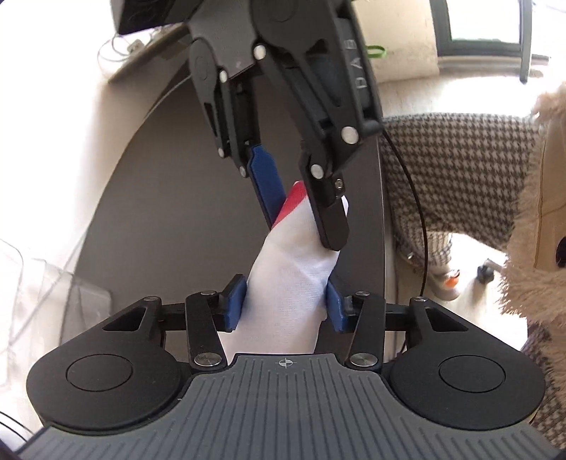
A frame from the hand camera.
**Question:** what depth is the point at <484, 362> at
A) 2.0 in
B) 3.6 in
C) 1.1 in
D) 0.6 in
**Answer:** A

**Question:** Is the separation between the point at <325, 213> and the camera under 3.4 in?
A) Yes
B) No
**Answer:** B

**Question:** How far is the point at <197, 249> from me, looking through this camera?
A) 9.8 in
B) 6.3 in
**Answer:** A

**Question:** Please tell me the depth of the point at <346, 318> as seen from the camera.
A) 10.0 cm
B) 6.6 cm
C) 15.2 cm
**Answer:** A

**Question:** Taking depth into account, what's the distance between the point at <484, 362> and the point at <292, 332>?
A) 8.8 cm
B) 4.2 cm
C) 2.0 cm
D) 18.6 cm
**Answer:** A

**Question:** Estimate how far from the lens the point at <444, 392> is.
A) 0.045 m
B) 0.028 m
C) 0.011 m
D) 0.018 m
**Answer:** A

